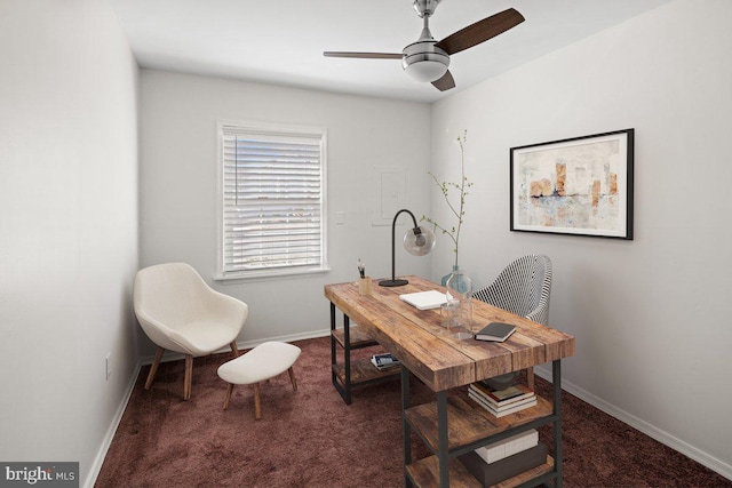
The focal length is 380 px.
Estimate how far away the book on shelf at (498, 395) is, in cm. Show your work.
Edge pixels: (470, 391), (535, 396)
Physical size ≈ 30.1 cm
Size in the image = √((535 - 470)² + (396 - 391)²) = 65 px
Distance from the camera = focal length × physical size / size in the image = 380 × 30.1 / 65 = 176.0 cm
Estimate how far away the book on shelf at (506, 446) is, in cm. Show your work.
Edge pixels: (479, 456), (539, 435)
Physical size ≈ 28.0 cm
Size in the image = √((539 - 479)² + (456 - 435)²) = 64 px
Distance from the camera = focal length × physical size / size in the image = 380 × 28.0 / 64 = 166.2 cm
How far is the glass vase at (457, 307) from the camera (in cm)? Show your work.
Edge pixels: (458, 268), (459, 339)
Physical size ≈ 36.6 cm
Size in the image = √((459 - 458)² + (339 - 268)²) = 71 px
Distance from the camera = focal length × physical size / size in the image = 380 × 36.6 / 71 = 195.9 cm
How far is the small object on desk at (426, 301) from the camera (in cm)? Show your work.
Edge pixels: (401, 300), (446, 294)
Physical size ≈ 27.3 cm
Size in the image = √((446 - 401)² + (300 - 294)²) = 45 px
Distance from the camera = focal length × physical size / size in the image = 380 × 27.3 / 45 = 230.5 cm
